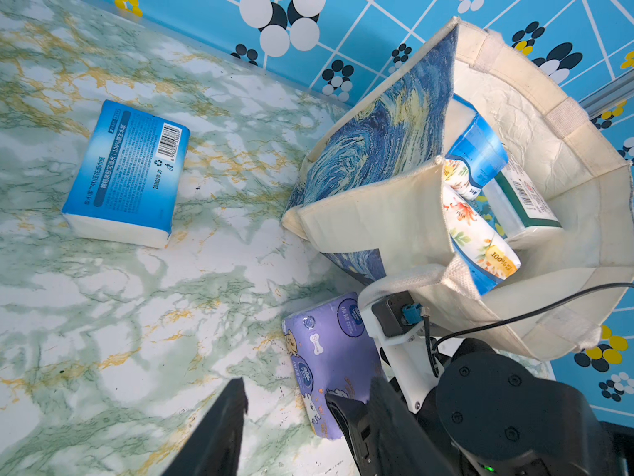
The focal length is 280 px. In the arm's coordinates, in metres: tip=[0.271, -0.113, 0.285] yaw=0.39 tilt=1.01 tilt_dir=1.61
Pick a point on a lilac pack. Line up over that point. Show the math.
Lilac pack: at (329, 342)
Where the gripper would land: (187, 384)
Offset right in the image ≈ 0.148 m
Offset up in the image ≈ 0.043 m
Image right, in the arm's axes = (cos(yaw), sin(yaw)) = (cos(0.39), sin(0.39)) = (0.925, 0.380)
Image up, in the arm's axes = (-sin(yaw), cos(yaw)) = (-0.380, 0.925)
Move = offset right × image right + offset up × image up = 0.148 × (0.925, 0.380) + 0.043 × (-0.380, 0.925) = (0.121, 0.096) m
New position = tip + move = (0.271, -0.113) + (0.121, 0.096) = (0.392, -0.017) m
Length of the move = √(0.121² + 0.096²) = 0.154 m
Lined up to begin with (within 0.02 m)? 0.154 ≥ 0.02, so no
